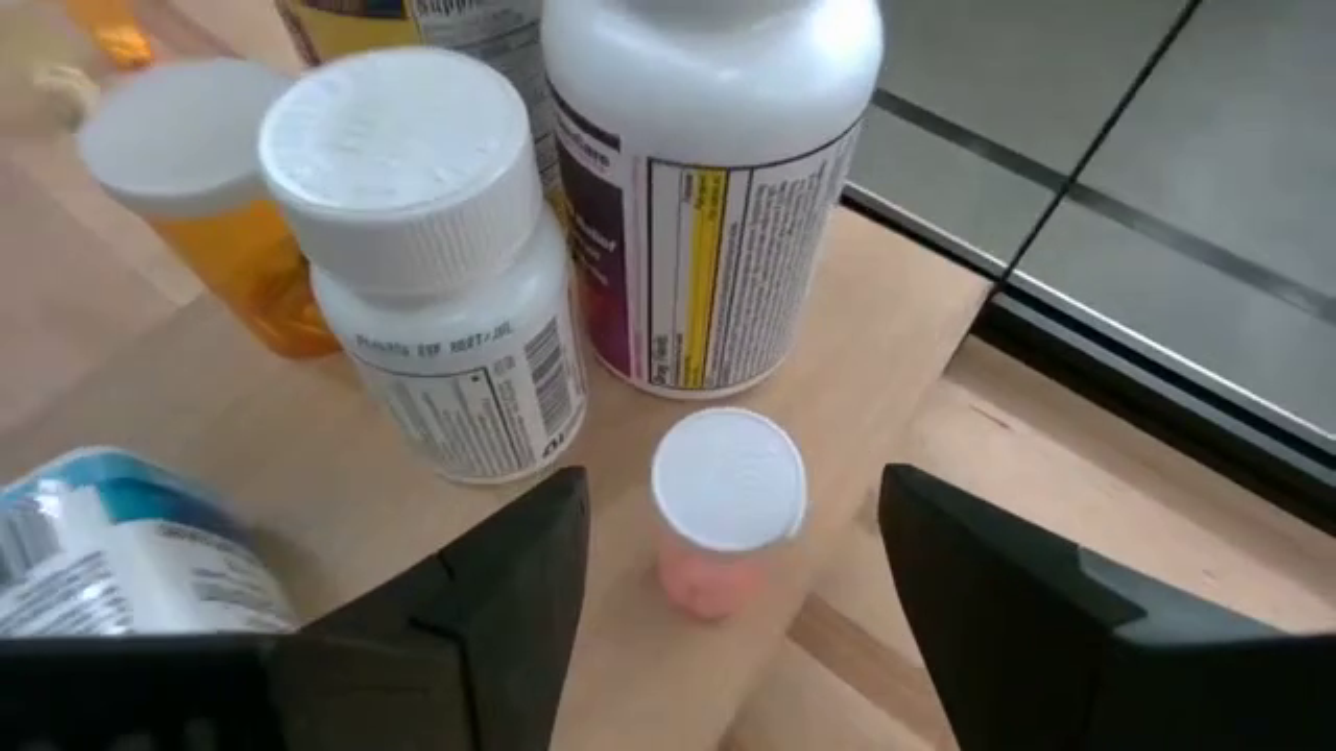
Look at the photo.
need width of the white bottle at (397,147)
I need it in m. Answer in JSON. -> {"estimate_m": 0.046}
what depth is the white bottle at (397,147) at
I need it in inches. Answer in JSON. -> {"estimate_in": 4.2}
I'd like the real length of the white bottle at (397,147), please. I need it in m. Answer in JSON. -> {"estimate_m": 0.097}
